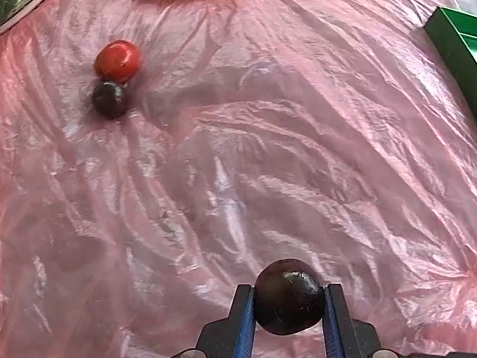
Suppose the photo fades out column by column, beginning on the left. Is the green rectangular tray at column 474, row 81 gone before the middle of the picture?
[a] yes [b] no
b
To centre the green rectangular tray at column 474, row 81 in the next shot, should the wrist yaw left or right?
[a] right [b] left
a
